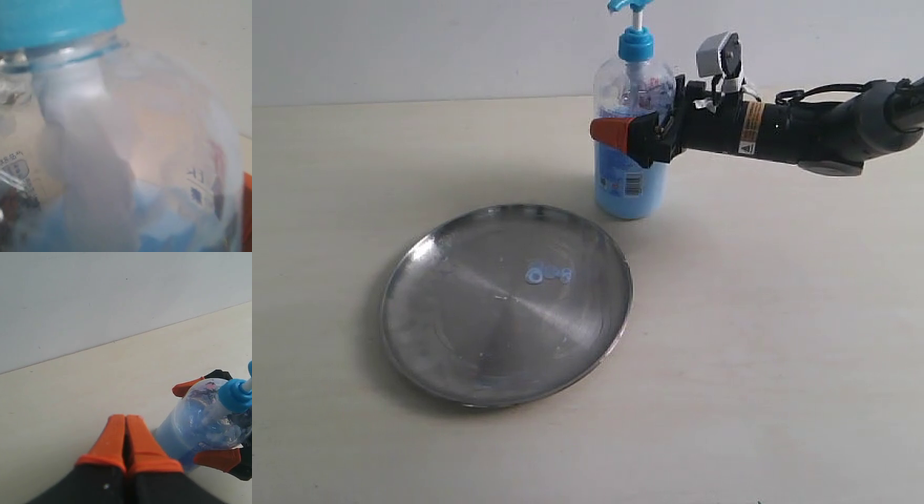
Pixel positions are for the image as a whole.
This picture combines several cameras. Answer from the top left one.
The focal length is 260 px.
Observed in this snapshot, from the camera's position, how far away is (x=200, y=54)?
0.392m

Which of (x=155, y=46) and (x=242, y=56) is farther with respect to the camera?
(x=155, y=46)

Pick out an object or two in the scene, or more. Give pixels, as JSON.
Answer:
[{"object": "bottle", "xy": [103, 157]}]

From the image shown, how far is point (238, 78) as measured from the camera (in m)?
0.346

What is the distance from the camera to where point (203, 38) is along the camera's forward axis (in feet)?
1.228

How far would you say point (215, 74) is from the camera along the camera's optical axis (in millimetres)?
379

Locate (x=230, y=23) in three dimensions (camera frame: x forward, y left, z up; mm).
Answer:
(325, -129, 126)

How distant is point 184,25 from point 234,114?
0.499ft

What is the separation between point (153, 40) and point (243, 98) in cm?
21.5

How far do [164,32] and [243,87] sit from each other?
177mm

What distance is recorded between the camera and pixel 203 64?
0.393 meters

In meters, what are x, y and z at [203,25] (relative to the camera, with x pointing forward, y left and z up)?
(0.366, -0.107, 0.140)

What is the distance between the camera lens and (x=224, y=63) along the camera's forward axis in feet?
1.169

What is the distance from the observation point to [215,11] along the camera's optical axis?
33.8 centimetres

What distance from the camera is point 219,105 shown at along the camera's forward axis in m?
0.404

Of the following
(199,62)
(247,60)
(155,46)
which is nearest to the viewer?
(247,60)

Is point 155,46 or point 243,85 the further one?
point 155,46
